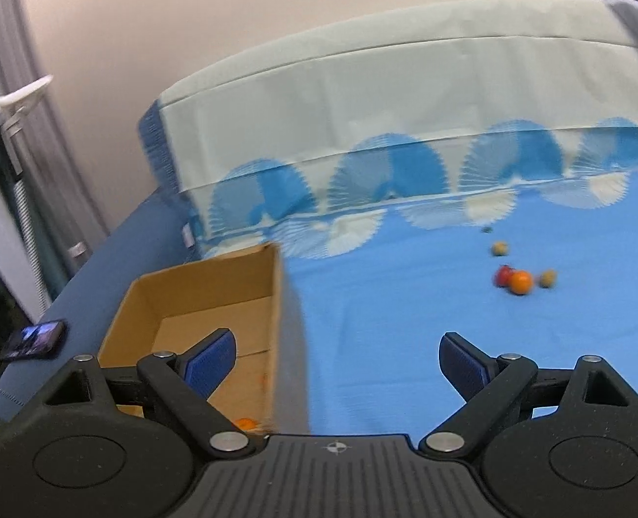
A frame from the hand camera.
the surface at 391,166 observed depth: 772 millimeters
deeper of the surface at 95,297 and the surface at 497,456: the surface at 95,297
the surface at 508,508/the surface at 306,214 closer to camera: the surface at 508,508
the surface at 497,425 camera range: 64 millimeters
range to the surface at 318,277: 696 millimeters
line length the surface at 508,508 to the surface at 391,166: 781 millimeters
